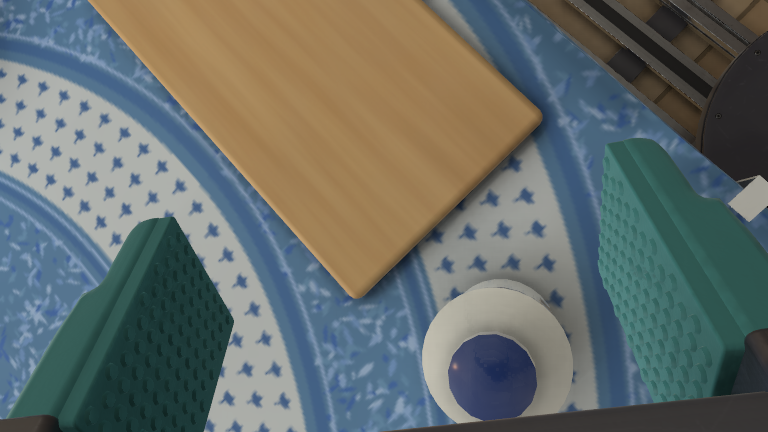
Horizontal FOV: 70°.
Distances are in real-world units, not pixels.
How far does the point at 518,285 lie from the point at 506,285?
2.0cm

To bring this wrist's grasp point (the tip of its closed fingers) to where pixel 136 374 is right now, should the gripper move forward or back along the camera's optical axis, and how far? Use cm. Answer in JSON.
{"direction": "back", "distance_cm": 2.9}

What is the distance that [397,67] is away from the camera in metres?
0.379

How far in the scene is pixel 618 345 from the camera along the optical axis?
353 mm

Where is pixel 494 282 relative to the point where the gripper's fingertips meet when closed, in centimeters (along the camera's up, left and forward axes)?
(-3.5, -6.6, 21.1)

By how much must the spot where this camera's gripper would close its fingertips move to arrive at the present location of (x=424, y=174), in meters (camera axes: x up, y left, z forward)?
(0.035, -0.025, 0.240)

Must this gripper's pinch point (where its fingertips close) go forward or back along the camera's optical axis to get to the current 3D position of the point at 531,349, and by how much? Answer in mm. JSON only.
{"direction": "forward", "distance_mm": 143}

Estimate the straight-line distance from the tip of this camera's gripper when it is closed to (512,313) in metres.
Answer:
0.166

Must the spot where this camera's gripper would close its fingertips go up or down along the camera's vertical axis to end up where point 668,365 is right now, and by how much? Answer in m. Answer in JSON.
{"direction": "down", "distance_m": 0.019}

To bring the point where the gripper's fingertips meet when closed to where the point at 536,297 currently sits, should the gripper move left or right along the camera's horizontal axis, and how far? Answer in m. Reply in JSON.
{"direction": "right", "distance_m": 0.088}

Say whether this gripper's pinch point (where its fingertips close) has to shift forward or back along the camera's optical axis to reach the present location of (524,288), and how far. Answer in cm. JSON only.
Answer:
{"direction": "forward", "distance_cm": 20.7}

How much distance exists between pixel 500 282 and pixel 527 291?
0.066 feet

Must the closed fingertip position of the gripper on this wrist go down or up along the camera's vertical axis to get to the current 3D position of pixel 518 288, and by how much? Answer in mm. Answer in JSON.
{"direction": "down", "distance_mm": 36}

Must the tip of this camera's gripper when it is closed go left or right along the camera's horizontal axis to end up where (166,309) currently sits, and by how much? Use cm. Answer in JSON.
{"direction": "left", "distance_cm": 4.8}

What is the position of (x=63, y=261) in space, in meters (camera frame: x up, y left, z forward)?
(-0.038, 0.269, 0.461)

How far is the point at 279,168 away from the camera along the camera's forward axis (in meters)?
0.398

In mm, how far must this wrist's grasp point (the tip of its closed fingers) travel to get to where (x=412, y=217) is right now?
242

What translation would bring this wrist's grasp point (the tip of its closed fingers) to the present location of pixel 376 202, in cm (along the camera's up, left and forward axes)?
(1.6, 0.8, 24.8)

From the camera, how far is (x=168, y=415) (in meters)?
0.110
